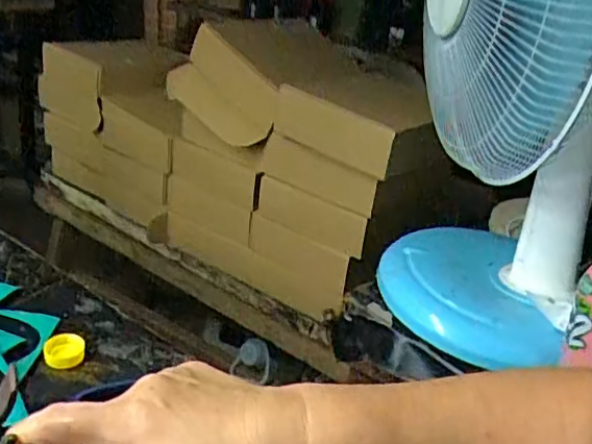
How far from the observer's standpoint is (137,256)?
53.59 inches

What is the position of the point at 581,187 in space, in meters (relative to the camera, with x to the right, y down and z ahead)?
(0.324, -0.040, 0.704)

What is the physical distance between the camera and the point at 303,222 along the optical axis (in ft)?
3.31

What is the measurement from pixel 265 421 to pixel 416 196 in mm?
641

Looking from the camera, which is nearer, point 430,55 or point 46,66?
point 430,55

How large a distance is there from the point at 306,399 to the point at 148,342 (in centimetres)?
24.2

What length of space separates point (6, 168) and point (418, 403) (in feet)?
5.07

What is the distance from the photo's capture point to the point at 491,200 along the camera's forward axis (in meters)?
1.02

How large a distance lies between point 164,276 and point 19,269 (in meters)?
0.69

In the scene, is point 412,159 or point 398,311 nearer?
point 398,311

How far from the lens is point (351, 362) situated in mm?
794

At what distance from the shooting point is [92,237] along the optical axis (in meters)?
1.43

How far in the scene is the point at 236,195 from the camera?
106.5 centimetres

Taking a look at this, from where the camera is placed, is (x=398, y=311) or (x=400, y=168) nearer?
(x=398, y=311)

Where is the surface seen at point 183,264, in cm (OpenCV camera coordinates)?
(-22.3, 8.4, 125.3)

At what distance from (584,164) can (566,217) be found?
7.1 centimetres

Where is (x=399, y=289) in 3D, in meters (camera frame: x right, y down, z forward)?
(0.125, 0.081, 0.752)

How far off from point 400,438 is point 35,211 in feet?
4.65

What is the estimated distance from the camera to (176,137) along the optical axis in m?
1.13

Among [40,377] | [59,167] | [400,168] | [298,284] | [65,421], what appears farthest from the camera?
[59,167]

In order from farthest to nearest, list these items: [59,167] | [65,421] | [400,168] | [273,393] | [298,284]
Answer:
[59,167] > [298,284] > [400,168] > [273,393] > [65,421]

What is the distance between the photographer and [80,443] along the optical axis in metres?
0.30

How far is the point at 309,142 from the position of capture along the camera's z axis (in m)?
0.94
